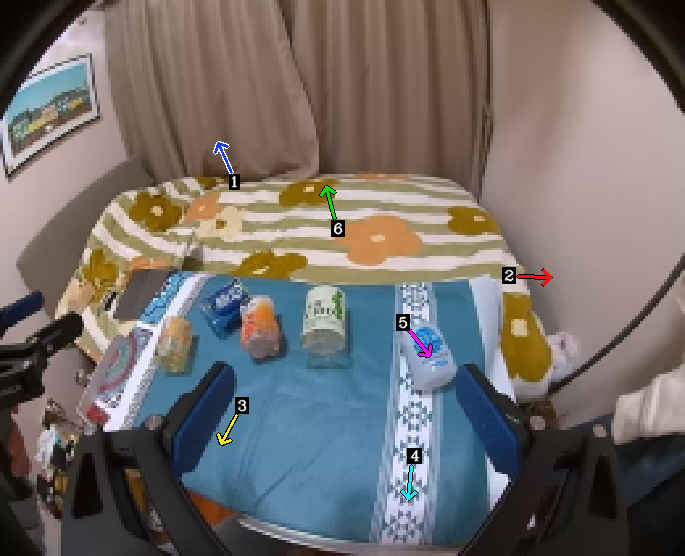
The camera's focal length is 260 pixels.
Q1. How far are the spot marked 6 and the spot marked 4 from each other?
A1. about 115.9 cm

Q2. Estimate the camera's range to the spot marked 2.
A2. about 71.4 cm

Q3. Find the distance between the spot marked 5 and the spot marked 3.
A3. about 29.8 cm

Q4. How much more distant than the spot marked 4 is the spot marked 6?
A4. about 89.9 cm

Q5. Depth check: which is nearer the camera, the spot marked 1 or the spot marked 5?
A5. the spot marked 5

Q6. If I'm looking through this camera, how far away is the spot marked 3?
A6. about 28.5 cm

